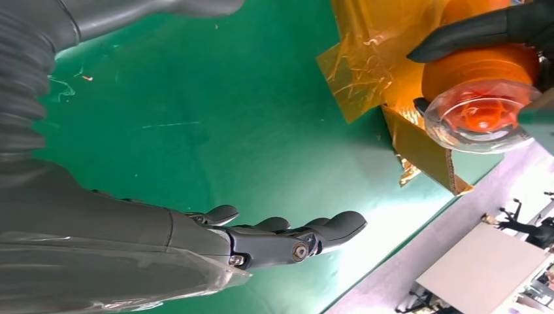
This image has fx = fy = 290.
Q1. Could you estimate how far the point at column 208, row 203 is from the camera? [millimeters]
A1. Maybe 374 millimeters.

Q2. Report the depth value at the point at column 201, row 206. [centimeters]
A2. Its depth is about 36.9 centimeters.

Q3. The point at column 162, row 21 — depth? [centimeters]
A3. Around 27.8 centimeters.

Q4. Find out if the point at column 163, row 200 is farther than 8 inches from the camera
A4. yes

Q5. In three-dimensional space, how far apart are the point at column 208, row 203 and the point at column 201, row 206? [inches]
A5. I'd say 0.4 inches.

